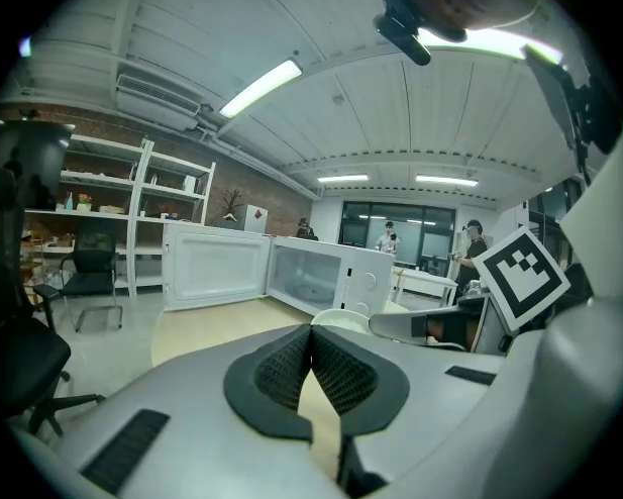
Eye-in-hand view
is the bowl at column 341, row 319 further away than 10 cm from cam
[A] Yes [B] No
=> A
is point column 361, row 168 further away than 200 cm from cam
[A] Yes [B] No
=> A
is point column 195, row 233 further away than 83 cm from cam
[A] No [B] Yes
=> A
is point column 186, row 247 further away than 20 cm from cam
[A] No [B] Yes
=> B
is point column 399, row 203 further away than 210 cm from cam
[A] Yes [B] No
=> A
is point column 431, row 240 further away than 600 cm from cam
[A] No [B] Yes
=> A
